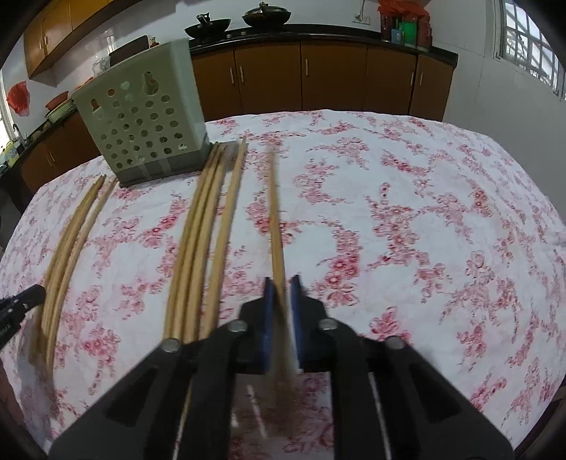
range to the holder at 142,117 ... 6.3 inches.
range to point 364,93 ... 45.6 inches.
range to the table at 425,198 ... 7.0 inches.
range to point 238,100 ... 46.0 inches.
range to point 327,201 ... 7.1 inches.
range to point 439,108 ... 46.0 inches.
